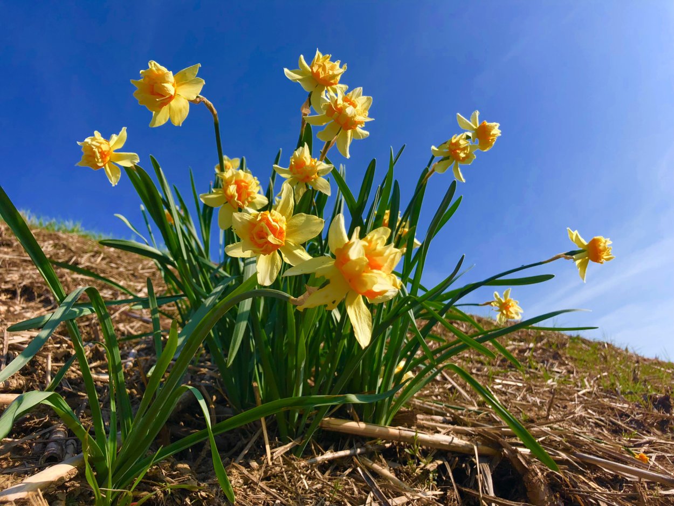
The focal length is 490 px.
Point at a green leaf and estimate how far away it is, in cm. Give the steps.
Pixel: (507, 417)
Edge pixels: (453, 363), (557, 470)
Size in the image = √((557 - 453)² + (470 - 363)²) = 149 px
Real size ≈ 12.5 cm
Distance = focal length × real size / size in the image = 490 × 12.5 / 149 = 41.1 cm
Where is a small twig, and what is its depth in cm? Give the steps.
Pixel: (406, 436)
Edge pixels: (321, 422), (498, 451)
Size in the image = √((498 - 321)² + (451 - 422)²) = 179 px
Real size ≈ 16.6 cm
Distance = focal length × real size / size in the image = 490 × 16.6 / 179 = 45.4 cm
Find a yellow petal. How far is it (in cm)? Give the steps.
Pixel: (359, 318)
Edge pixels: (352, 291), (366, 344)
Size in the image = √((366 - 352)² + (344 - 291)²) = 55 px
Real size ≈ 3.2 cm
Distance = focal length × real size / size in the image = 490 × 3.2 / 55 = 28.5 cm
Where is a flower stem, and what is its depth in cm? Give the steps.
Pixel: (214, 123)
Edge pixels: (201, 95), (221, 167)
Size in the image = √((221 - 201)² + (167 - 95)²) = 75 px
Real size ≈ 6.6 cm
Distance = focal length × real size / size in the image = 490 × 6.6 / 75 = 43.1 cm
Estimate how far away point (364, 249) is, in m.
0.275
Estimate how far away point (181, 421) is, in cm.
50.7
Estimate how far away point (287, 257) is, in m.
0.329
